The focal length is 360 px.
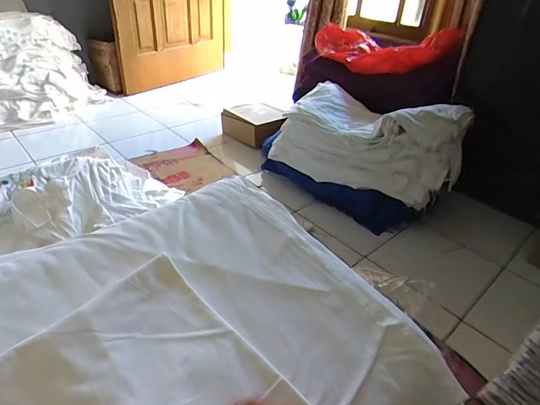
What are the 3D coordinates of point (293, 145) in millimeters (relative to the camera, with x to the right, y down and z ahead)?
(86, -209, 1335)

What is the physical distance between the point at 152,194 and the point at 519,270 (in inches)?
44.52

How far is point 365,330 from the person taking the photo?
1.626ft

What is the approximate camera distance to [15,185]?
86.1 centimetres

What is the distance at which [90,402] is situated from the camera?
1.170 feet

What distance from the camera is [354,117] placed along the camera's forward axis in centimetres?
132.2

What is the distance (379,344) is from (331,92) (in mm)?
1079

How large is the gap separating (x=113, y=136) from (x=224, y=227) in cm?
186.0

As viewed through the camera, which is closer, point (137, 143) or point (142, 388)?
point (142, 388)

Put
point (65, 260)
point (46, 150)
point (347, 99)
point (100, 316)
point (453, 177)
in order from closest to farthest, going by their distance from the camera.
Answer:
point (100, 316) < point (65, 260) < point (453, 177) < point (347, 99) < point (46, 150)

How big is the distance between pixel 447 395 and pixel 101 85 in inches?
96.59

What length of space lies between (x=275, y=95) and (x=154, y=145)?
0.863 meters

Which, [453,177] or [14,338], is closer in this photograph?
[14,338]

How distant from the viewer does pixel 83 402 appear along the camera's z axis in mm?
355

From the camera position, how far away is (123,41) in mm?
2070

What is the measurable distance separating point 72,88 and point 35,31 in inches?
12.00

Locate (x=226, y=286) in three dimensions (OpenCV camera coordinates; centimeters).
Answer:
(-6.1, 11.9, 51.0)

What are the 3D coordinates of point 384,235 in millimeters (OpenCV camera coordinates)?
(408, 118, 1290)

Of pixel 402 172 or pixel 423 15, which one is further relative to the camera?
pixel 423 15

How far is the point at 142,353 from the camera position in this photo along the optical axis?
40.3 centimetres

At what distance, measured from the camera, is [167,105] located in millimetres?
2487

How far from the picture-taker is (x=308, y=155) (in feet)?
4.292

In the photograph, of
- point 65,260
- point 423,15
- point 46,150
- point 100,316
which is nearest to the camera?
point 100,316
